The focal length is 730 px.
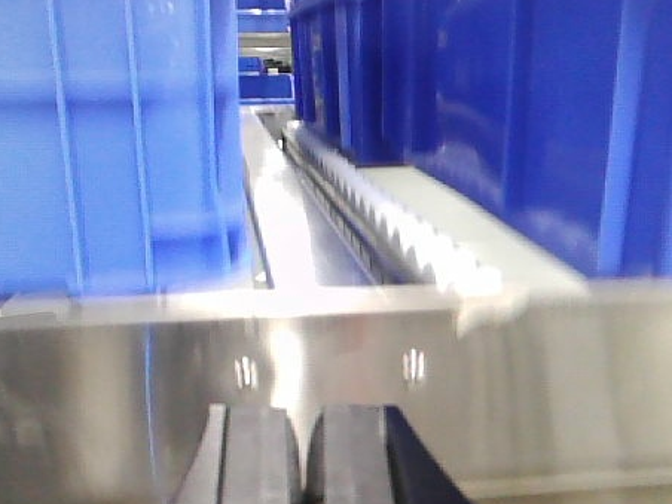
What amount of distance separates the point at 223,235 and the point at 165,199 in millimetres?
28

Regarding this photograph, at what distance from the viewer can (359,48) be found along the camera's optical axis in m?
0.705

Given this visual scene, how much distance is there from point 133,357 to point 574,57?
0.239 metres

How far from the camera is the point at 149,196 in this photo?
0.285 meters

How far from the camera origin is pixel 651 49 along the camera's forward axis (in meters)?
0.293

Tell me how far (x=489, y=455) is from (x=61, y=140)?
0.192m

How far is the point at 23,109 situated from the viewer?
0.264m

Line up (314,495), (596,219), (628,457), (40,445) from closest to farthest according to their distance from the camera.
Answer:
(314,495), (40,445), (628,457), (596,219)

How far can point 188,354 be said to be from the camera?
234mm

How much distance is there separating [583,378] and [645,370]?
22 millimetres

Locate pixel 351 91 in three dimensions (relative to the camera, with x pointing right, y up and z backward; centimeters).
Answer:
(1.5, 15.9, -72.6)

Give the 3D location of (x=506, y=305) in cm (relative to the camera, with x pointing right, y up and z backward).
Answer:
(5.7, -1.8, -24.7)

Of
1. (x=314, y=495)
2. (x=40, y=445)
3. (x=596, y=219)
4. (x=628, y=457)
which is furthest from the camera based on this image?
(x=596, y=219)

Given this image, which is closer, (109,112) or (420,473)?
(420,473)

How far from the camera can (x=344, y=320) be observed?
240mm

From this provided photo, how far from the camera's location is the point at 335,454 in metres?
0.096

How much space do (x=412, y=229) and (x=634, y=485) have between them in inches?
8.42

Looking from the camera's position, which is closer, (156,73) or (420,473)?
(420,473)

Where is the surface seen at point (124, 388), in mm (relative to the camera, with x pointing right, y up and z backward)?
(-69, -45, -234)

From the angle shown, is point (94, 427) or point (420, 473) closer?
point (420, 473)

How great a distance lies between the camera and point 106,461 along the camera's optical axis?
24.3cm

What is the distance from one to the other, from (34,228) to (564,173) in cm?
24.1

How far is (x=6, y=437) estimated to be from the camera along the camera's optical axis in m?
0.232
